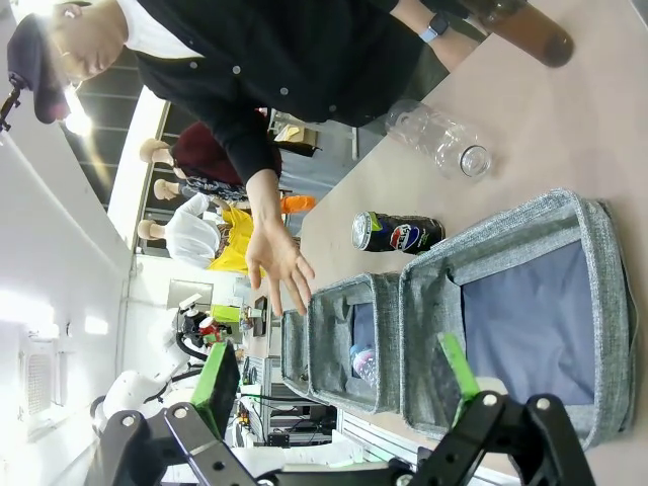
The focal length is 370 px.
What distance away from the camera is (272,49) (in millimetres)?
569

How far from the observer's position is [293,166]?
2220mm

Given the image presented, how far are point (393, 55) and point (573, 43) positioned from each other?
39.5 centimetres

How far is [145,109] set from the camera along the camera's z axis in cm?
606.5

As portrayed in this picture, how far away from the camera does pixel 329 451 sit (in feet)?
3.183

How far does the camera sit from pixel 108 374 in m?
4.152

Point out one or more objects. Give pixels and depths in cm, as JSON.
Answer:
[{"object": "black can", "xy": [397, 233], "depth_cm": 51.2}]

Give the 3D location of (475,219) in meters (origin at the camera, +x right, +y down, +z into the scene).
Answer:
(0.205, -0.043, 0.470)

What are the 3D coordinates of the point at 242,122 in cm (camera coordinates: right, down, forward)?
(-17.5, -27.5, 73.7)

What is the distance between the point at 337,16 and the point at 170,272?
5.787 meters

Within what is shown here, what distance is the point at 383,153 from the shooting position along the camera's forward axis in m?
0.763

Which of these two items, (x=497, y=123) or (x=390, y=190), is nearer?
(x=497, y=123)

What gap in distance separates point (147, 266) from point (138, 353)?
4.686 feet

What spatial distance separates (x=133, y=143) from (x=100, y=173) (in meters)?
0.924

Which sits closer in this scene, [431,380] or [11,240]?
[431,380]

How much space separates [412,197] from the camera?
634 mm

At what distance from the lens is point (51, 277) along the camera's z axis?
2.499 m
